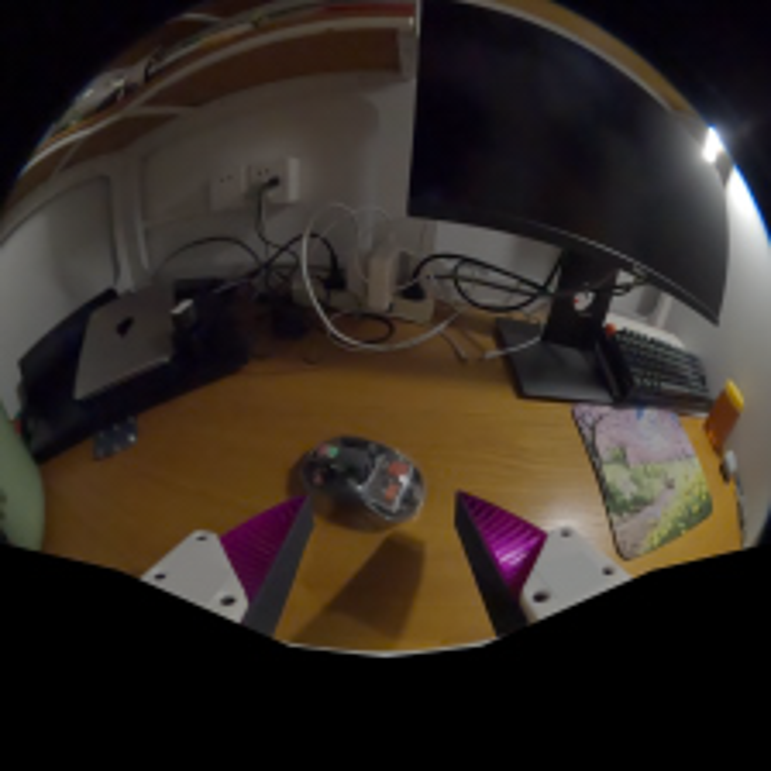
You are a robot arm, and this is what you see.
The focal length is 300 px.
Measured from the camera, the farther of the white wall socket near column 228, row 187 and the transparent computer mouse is the white wall socket.
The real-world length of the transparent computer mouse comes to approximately 0.09 metres.
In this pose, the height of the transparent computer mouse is 0.03 metres.
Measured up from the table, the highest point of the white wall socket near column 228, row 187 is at 0.25 metres.
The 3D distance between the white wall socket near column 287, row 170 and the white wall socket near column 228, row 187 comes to 0.12 metres.
